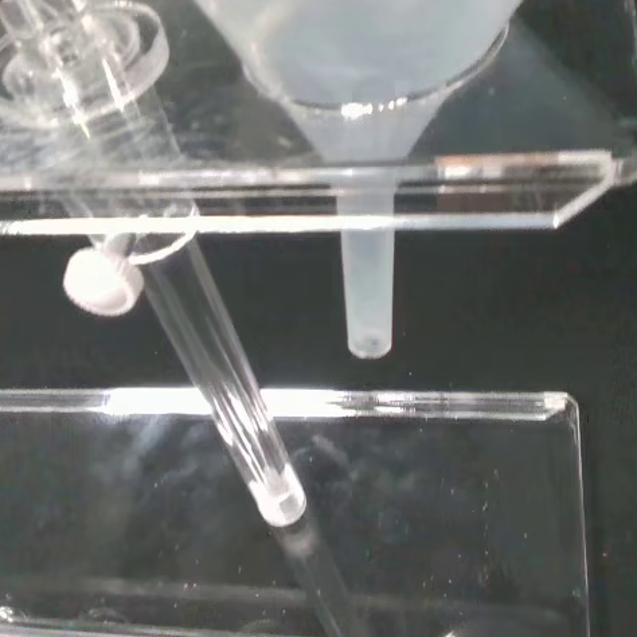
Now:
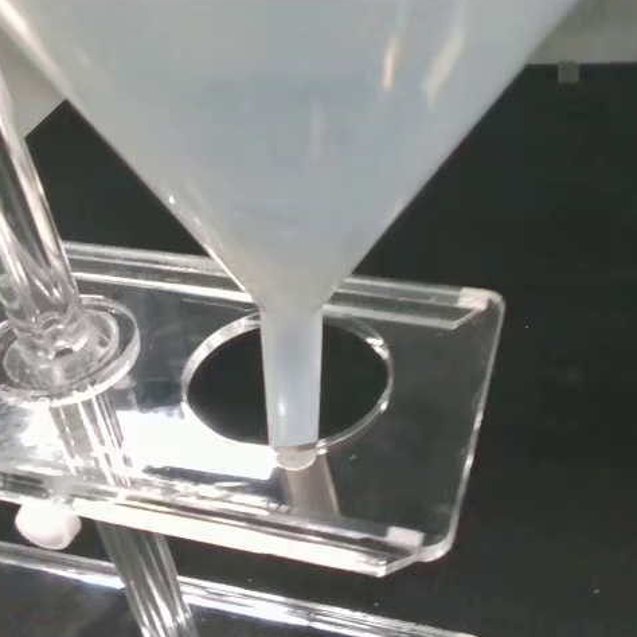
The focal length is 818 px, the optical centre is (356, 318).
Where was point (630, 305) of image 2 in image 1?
out of view
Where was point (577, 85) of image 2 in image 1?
out of view
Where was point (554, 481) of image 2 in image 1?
[622, 278]
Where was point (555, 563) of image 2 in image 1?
out of view
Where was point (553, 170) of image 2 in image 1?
out of view
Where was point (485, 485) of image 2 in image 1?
[545, 294]
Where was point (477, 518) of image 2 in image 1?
[542, 329]
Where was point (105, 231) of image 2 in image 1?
hidden
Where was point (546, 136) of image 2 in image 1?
out of view
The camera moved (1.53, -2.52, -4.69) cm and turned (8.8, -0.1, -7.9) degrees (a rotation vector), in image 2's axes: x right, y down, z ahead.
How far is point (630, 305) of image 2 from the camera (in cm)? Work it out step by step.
Same point in image 1: out of view, so can't triangulate
Depth ≈ 47.3 cm
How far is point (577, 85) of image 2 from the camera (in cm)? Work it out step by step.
Same point in image 1: out of view, so can't triangulate
Depth ≈ 70.7 cm
